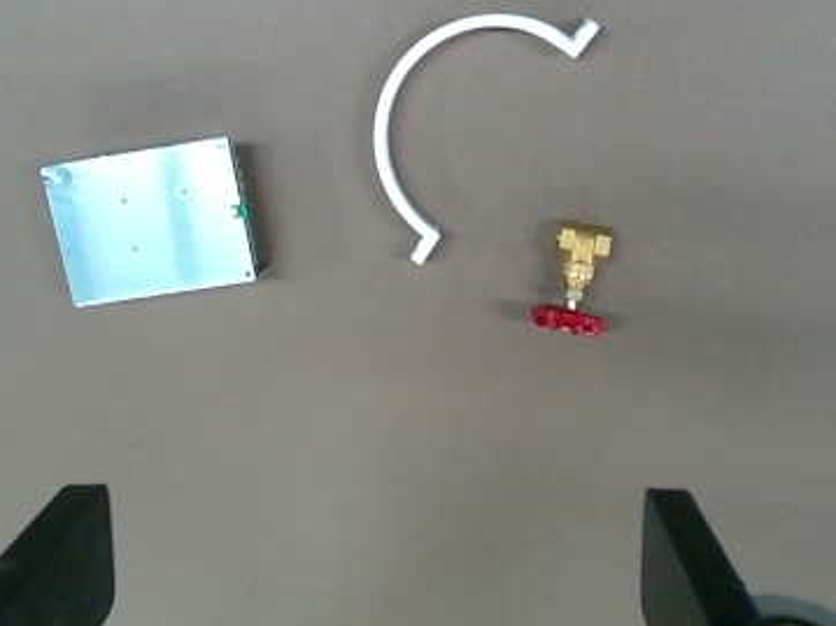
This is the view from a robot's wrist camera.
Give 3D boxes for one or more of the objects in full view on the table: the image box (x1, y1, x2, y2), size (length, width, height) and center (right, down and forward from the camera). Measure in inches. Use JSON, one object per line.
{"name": "white curved plastic part", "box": [373, 14, 601, 265], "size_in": [7.6, 3.7, 0.9], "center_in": [1.0, -5.4, 23.2]}

